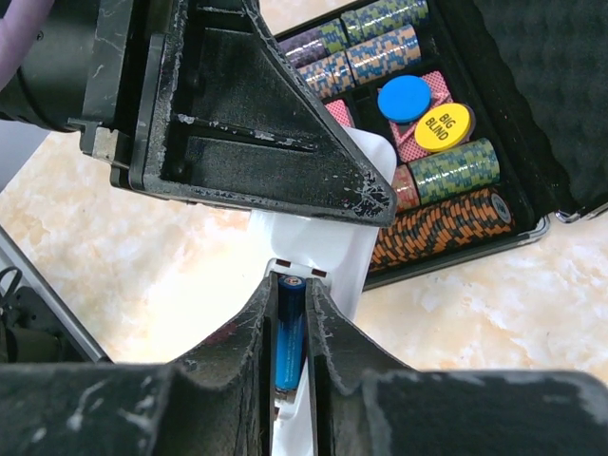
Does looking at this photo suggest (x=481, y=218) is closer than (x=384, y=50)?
Yes

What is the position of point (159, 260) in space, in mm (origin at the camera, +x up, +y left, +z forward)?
(-36, 160, 454)

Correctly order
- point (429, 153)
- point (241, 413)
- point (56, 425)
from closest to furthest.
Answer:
point (56, 425)
point (241, 413)
point (429, 153)

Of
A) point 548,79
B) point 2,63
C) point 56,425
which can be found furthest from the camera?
point 548,79

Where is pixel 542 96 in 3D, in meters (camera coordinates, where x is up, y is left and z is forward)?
(0.105, -0.190, 0.324)

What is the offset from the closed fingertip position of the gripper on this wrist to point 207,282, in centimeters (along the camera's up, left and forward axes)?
(-3.5, 9.6, 27.9)

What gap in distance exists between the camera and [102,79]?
0.123m

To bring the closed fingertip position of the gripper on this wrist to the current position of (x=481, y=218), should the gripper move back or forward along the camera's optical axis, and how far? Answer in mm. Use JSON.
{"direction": "forward", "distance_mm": 177}

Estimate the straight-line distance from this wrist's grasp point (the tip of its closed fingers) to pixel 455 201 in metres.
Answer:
0.233

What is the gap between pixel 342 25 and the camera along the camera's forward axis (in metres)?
0.421

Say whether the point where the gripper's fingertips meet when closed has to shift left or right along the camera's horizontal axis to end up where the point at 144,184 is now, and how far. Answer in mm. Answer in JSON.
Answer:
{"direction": "left", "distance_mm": 44}

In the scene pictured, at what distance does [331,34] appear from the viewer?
421mm

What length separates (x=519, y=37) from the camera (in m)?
0.338

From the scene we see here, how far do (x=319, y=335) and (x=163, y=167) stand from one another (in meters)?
0.070

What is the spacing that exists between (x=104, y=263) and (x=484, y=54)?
0.453 m

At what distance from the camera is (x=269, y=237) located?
149 mm

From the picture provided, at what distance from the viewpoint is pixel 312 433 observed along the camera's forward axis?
148 millimetres

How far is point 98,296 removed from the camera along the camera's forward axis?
0.464 m

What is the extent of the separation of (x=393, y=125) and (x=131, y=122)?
0.312m

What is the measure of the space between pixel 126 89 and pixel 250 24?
4.5 centimetres

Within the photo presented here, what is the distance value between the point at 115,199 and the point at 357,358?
488mm

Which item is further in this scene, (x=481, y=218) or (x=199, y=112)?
(x=481, y=218)

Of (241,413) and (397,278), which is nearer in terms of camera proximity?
(241,413)

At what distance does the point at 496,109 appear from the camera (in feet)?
1.157

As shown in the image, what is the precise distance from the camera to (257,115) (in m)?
0.139

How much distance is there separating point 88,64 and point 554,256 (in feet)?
1.163

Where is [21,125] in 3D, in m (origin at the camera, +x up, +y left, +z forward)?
(0.149, 0.412, 0.594)
